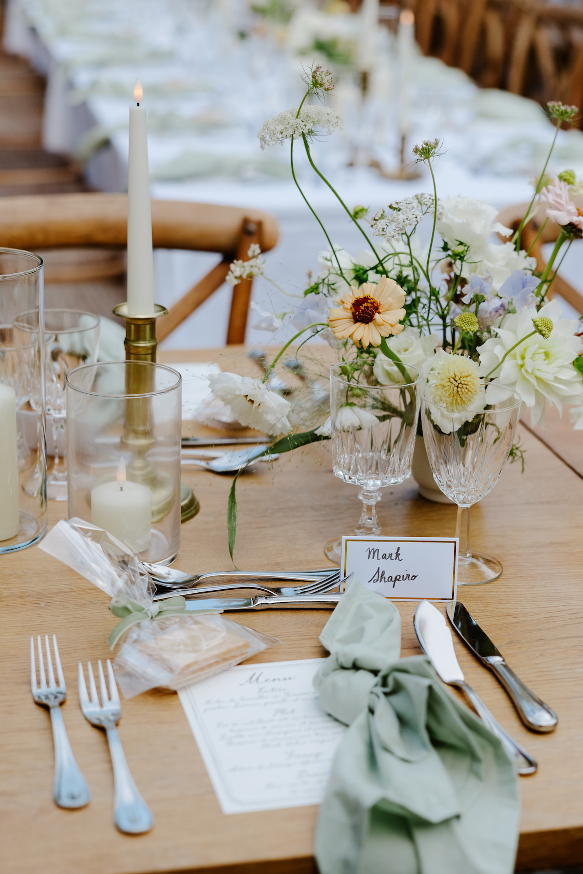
the cut crystal wine glass @ <371, 437> camera range:
45.3 inches
camera-to-cellophane favor bag @ <149, 620> distance:
41.3 inches
the brass candlestick holder @ <141, 417> depth:
43.3 inches
Euclidean the cellophane favor bag @ <149, 620>–the cut crystal wine glass @ <371, 437>:
9.8 inches
range to pixel <550, 561>:
47.8 inches
